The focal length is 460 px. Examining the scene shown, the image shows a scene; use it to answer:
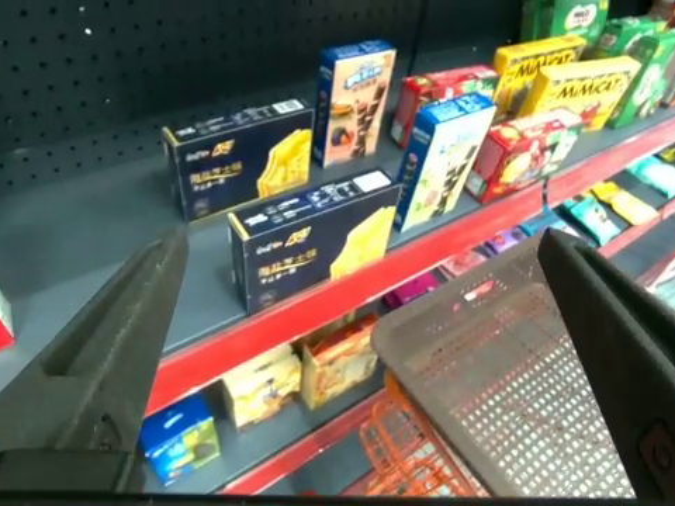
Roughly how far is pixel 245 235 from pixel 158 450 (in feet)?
1.44

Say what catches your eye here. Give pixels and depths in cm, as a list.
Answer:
- shelf (255, 340): 46.1 cm

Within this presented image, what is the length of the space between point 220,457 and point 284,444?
0.12 meters

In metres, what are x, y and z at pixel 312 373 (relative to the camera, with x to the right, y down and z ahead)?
(-0.044, 0.209, 0.796)

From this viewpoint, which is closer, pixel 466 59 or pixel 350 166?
pixel 350 166

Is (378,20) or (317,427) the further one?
(317,427)

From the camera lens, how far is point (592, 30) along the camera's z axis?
842 millimetres

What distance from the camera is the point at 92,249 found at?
50.4 centimetres

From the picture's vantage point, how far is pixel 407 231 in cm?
56.2

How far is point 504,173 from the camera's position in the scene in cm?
58.6

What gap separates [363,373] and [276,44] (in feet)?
2.07

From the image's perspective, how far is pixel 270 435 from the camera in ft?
2.80

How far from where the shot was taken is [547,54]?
0.74m

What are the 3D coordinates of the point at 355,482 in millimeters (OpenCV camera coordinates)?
(49, 669, 1333)

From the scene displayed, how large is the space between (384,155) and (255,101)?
0.676ft

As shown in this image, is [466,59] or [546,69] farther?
[466,59]

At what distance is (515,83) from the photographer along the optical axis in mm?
738

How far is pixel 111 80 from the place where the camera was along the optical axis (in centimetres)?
53.8
